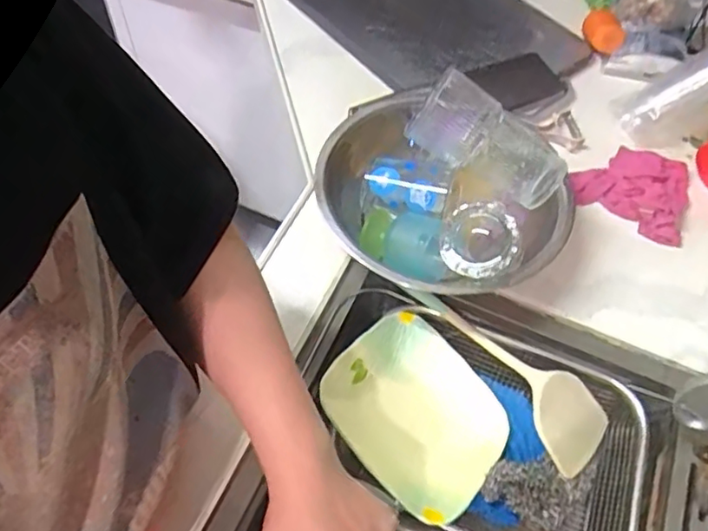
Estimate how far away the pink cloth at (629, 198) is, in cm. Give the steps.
Endpoints: (569, 173), (685, 214)
Actual span ≈ 15.5 cm
Apparent span = √((685 − 569)² + (214 − 173)²) = 123 px
Focal length ≈ 610 px
Distance from the camera = focal length × actual span / apparent span = 610 × 15.5 / 123 = 76.9 cm
